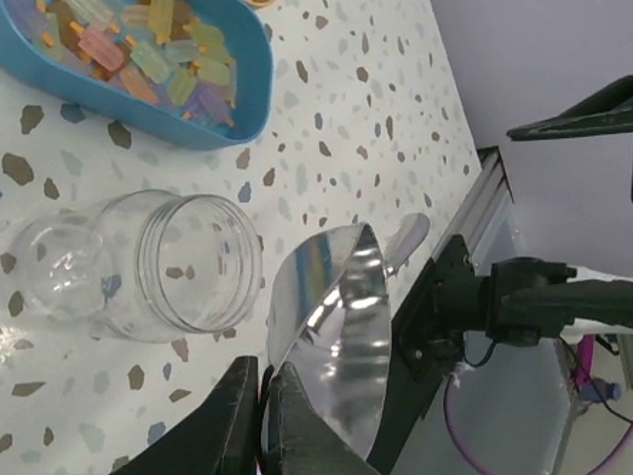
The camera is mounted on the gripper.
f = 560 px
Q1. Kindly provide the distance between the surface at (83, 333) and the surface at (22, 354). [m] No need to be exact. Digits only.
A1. 0.04

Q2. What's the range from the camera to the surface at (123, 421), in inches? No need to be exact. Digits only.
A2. 13

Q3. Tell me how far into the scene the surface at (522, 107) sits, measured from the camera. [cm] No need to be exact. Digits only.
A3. 79

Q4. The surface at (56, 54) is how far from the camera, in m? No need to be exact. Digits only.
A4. 0.31

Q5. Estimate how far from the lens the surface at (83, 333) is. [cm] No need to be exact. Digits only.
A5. 33

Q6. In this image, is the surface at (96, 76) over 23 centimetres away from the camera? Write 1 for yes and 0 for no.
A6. 1

